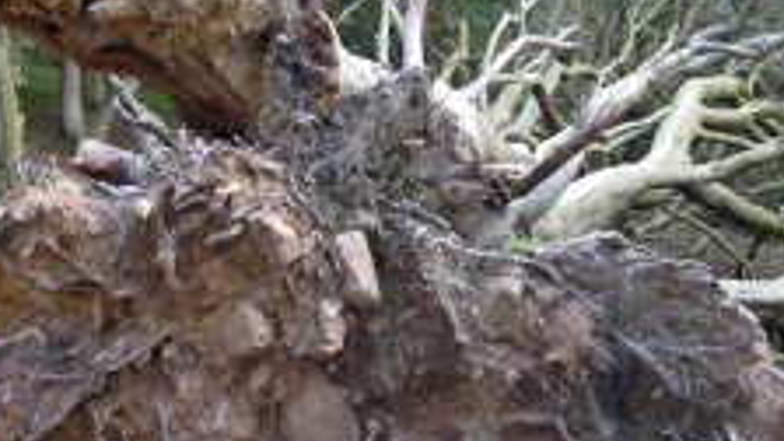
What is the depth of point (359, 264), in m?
5.484
